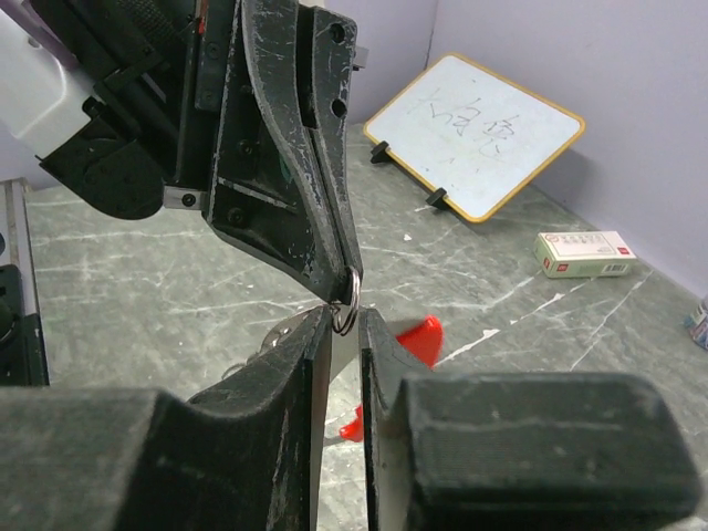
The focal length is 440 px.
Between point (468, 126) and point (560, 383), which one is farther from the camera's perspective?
point (468, 126)

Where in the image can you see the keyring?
[349,301]

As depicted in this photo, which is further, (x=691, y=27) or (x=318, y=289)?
(x=691, y=27)

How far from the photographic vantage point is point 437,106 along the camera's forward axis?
28.17 inches

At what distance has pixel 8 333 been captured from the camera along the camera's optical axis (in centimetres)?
42.2

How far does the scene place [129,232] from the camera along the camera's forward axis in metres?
0.561

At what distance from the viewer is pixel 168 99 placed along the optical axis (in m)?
0.241

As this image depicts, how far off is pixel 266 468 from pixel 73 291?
0.530 meters

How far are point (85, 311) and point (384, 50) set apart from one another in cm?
65.7

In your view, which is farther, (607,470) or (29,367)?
(29,367)

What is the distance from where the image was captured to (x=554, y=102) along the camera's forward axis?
676 mm

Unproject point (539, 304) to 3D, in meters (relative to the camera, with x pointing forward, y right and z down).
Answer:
(0.530, 0.216, 0.052)

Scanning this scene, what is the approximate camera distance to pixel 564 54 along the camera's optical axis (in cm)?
63.9

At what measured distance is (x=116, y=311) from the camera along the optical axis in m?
0.469

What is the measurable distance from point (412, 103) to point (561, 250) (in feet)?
1.179

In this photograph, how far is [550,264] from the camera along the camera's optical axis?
0.553m

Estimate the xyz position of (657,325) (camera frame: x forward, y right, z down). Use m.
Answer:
(0.522, 0.358, 0.077)

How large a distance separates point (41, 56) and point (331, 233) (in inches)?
7.92
